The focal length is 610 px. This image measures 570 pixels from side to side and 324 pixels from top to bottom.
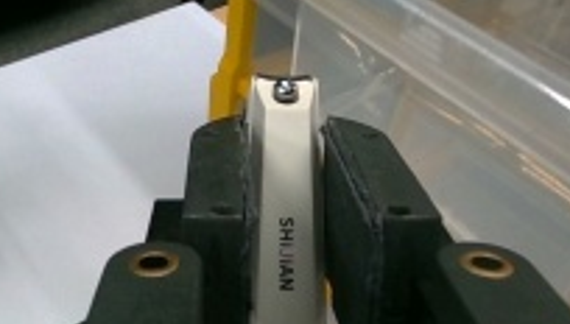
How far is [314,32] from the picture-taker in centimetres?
20.7

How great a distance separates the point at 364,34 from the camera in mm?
173

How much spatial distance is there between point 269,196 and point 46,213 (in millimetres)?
413

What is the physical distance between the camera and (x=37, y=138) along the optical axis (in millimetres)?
508

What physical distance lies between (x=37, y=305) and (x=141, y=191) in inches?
4.74

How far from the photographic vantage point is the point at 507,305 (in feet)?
0.208

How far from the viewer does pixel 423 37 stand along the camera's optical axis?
0.518 feet

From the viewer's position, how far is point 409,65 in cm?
16.6

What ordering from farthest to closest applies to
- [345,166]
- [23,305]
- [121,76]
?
[121,76], [23,305], [345,166]

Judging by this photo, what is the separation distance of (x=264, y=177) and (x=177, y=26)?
59.6 cm

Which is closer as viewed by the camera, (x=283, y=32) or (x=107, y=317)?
(x=107, y=317)

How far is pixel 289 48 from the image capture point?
37.0 cm

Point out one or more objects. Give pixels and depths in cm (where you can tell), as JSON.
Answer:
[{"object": "slim white nail clipper", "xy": [283, 241], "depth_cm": 8.2}, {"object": "empty drawer", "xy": [537, 74]}]

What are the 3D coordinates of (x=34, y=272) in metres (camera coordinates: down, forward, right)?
(0.078, 0.418, -0.176)

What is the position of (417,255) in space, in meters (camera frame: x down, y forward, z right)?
(0.011, 0.072, 0.015)

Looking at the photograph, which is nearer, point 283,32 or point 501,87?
point 501,87

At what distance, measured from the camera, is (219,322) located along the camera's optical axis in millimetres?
75

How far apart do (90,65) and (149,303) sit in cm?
56.6
